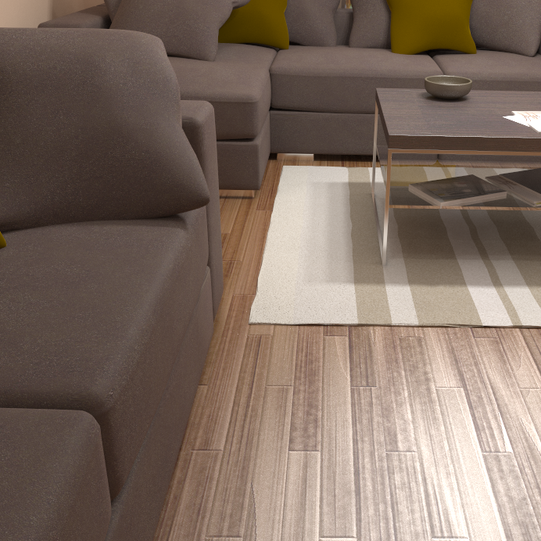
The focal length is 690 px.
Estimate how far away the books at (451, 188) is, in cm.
292.8
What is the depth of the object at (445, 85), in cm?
323.7
